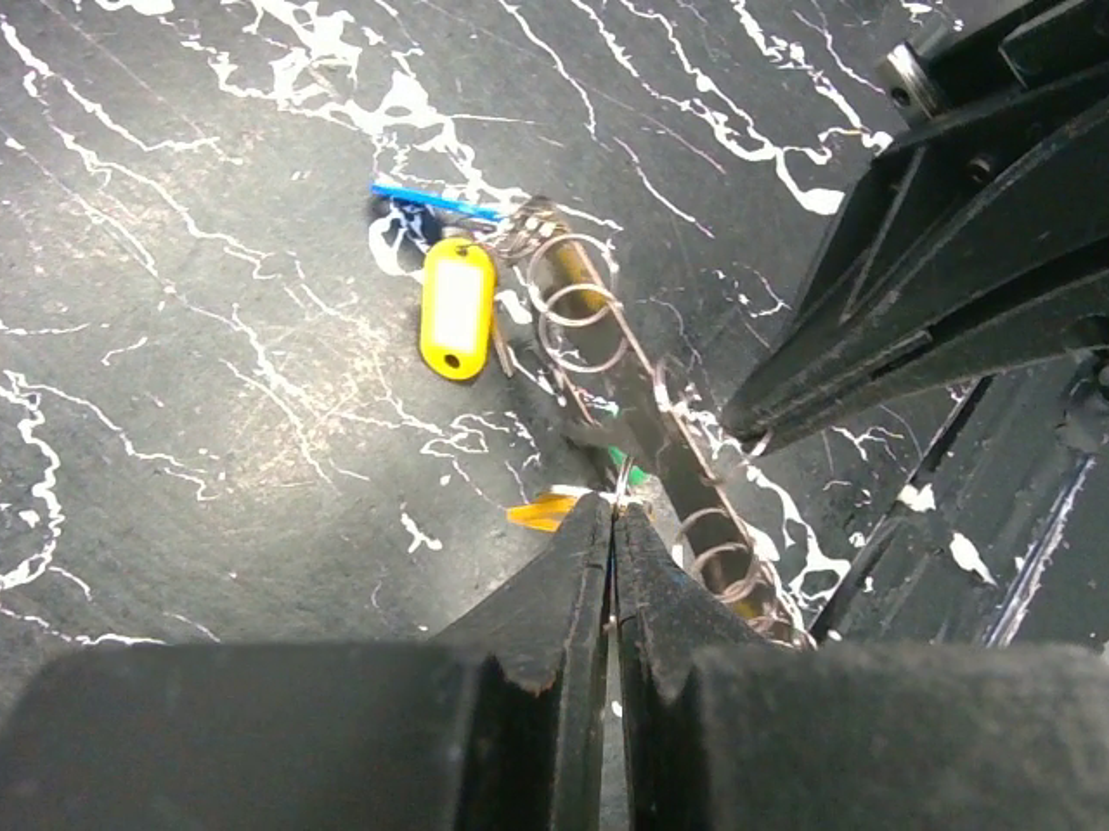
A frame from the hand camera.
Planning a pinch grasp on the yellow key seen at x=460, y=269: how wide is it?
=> Close to 2.2 centimeters.
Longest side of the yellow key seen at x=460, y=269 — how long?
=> It measures roughly 4.7 centimeters.
